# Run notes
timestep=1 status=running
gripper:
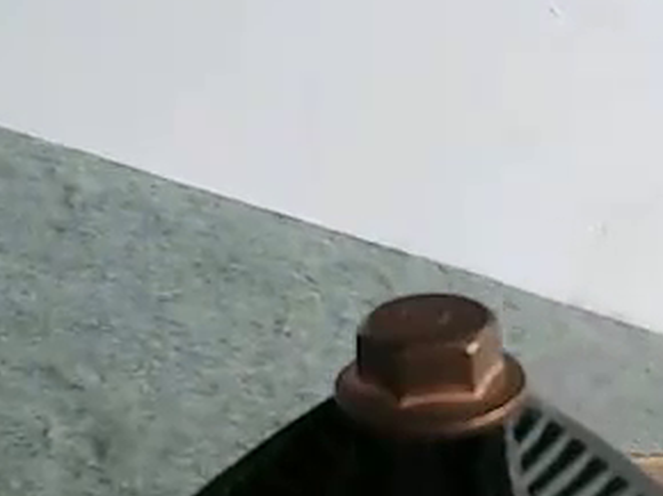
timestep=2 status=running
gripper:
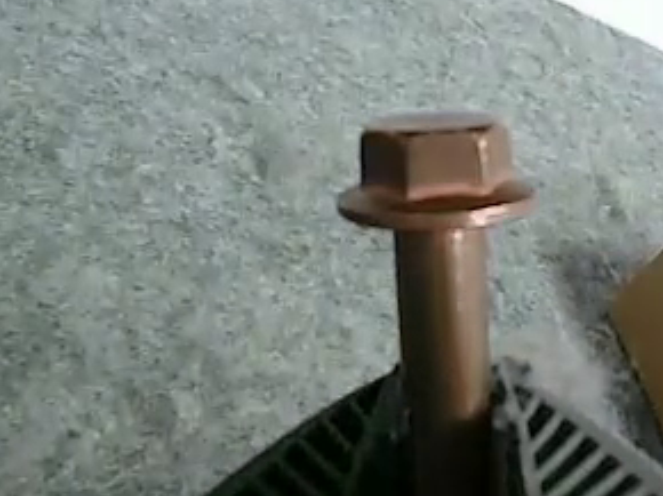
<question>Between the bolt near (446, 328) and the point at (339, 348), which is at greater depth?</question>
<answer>That would be the point at (339, 348).</answer>
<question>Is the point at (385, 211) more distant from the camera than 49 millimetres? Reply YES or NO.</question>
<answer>YES</answer>
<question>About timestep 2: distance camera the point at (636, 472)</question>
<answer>99 millimetres, roughly.</answer>
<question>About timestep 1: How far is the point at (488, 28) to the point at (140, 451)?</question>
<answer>It's about 279 millimetres.</answer>
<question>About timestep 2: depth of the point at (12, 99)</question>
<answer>That's 280 millimetres.</answer>
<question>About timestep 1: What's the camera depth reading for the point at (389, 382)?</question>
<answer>119 millimetres.</answer>
